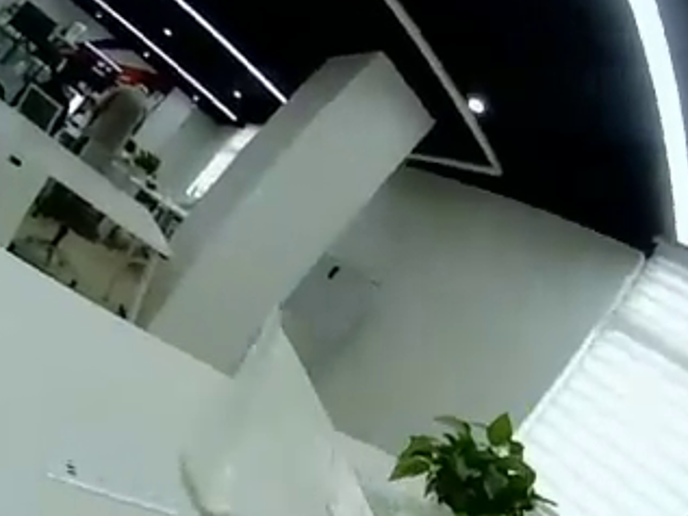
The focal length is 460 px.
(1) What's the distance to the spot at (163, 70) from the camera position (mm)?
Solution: 4919 millimeters.
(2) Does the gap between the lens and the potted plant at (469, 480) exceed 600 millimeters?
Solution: Yes.
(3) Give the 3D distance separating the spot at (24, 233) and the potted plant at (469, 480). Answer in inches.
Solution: 119.2 inches.
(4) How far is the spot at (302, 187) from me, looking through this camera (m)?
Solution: 2.766 meters.
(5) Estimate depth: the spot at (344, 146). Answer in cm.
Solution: 282.1 centimeters.
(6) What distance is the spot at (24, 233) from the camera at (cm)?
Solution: 255.2 centimeters.
